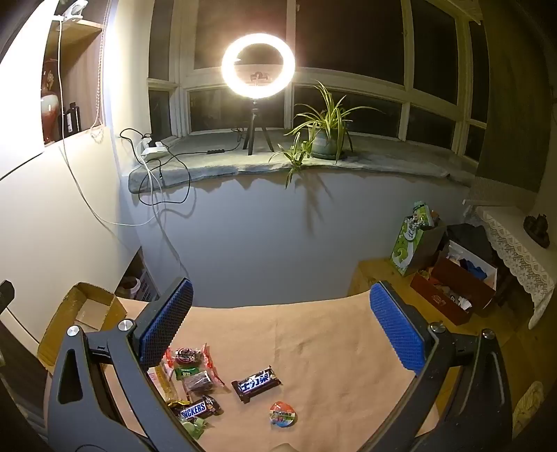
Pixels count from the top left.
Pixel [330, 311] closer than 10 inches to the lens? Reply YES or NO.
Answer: NO.
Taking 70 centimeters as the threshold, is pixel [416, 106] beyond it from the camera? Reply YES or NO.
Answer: YES.
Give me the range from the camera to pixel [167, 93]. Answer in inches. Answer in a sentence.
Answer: Seen from the camera, pixel [167, 93] lies at a depth of 41.9 inches.
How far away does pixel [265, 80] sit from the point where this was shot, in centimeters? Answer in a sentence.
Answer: The camera sees pixel [265, 80] at a depth of 68.9 centimeters.
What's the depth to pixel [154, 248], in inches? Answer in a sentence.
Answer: Measured from the camera, pixel [154, 248] is 31.7 inches away.
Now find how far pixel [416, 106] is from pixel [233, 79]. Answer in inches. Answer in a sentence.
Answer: A straight line from pixel [233, 79] to pixel [416, 106] would be 56.7 inches long.
